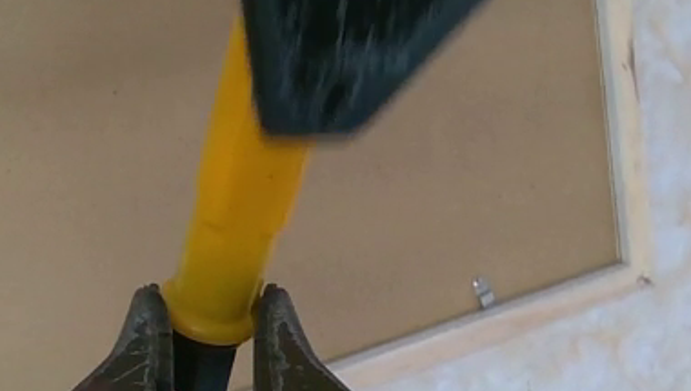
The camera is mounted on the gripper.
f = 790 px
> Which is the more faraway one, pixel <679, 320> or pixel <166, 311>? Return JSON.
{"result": "pixel <679, 320>"}
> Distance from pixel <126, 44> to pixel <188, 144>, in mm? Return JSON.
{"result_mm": 50}
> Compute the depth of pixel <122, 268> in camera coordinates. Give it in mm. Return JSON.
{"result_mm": 332}
